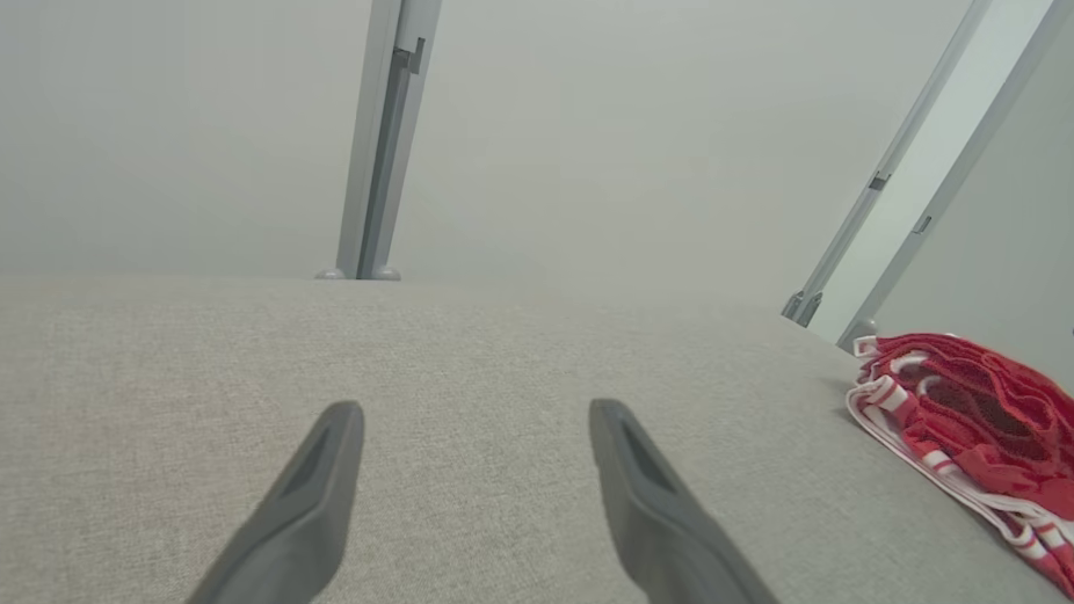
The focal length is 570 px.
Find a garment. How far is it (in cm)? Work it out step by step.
Location: (996, 421)
Opposite edges: (963, 506), (1060, 387)
Span in pixels = √((1060 - 963)² + (506 - 387)²) = 154 px
Physical span ≈ 9.1 cm
Depth = focal length × physical span / span in pixels = 570 × 9.1 / 154 = 33.7 cm
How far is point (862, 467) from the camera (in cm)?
33.1
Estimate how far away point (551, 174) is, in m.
0.751
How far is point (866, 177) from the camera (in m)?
1.065
